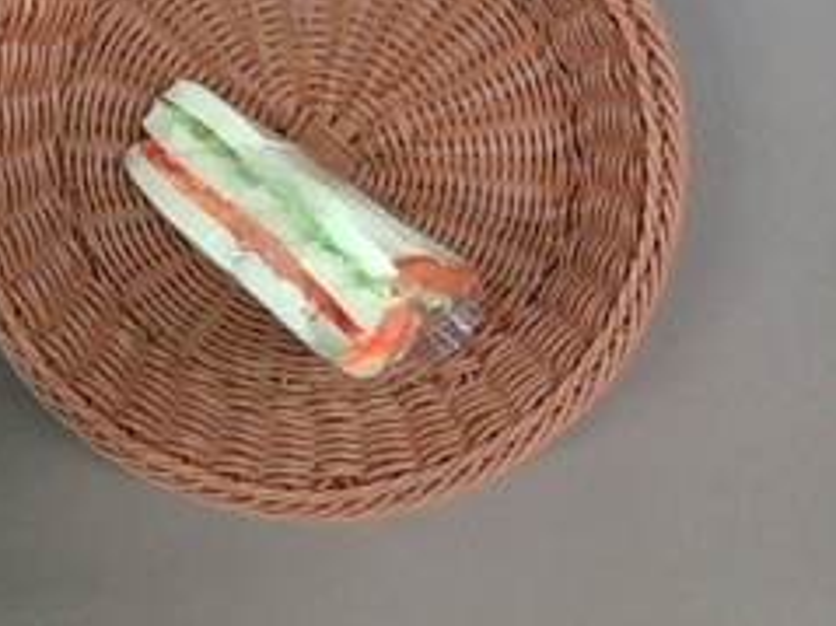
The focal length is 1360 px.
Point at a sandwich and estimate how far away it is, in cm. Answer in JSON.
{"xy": [299, 225], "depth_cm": 49.7}
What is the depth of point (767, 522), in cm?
63.5
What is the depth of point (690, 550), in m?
0.640
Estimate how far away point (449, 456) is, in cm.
57.4
